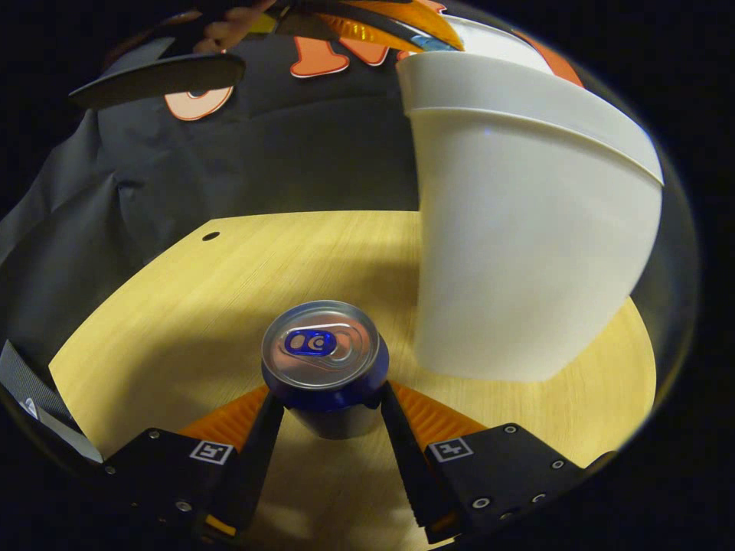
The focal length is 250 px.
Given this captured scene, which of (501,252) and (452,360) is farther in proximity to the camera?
(452,360)

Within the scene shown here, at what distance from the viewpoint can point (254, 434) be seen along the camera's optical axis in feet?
0.241

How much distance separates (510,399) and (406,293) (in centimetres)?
19.6

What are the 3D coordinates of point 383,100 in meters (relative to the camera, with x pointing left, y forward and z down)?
(-0.048, 0.337, -0.356)

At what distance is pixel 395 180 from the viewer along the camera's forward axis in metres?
0.487

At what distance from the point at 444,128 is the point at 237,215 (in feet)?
2.292

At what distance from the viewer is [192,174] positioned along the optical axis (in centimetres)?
51.7

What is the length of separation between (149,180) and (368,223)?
0.683 m

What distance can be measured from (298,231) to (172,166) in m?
0.475

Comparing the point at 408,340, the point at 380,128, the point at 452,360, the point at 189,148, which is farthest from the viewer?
the point at 189,148

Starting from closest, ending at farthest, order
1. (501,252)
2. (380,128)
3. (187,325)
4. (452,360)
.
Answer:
1. (501,252)
2. (452,360)
3. (187,325)
4. (380,128)

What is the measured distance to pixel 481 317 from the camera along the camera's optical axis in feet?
0.527

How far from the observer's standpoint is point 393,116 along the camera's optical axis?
1.192ft

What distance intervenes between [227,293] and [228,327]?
0.085 m

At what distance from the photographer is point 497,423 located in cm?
16.0

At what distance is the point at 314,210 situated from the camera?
592mm

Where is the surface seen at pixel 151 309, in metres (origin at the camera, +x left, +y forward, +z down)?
(0.386, 0.317, 0.068)

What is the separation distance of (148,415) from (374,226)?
0.519 metres

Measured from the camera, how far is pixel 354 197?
0.543 meters

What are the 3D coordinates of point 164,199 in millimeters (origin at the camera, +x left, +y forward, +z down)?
(610, 534, -282)

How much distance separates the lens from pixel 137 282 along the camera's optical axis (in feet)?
1.316

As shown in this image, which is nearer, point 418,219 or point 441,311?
point 441,311

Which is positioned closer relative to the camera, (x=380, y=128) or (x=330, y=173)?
(x=380, y=128)
